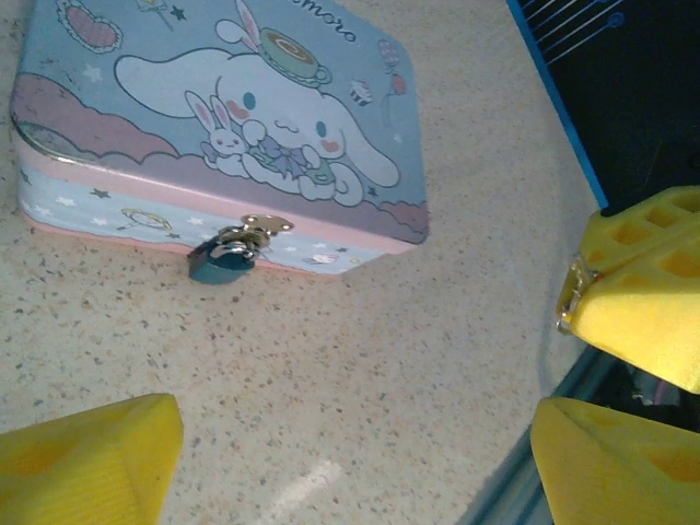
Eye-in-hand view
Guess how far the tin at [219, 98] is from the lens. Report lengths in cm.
16.3 cm from the camera.
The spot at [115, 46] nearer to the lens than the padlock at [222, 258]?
Yes.
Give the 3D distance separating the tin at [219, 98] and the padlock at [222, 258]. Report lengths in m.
Estimated: 0.071 m.
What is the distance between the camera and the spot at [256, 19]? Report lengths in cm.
The camera is 18.5 cm from the spot at [256, 19].
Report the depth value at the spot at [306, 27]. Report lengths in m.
Roughly 0.203 m.
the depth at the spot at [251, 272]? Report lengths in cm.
It's about 23.4 cm away.
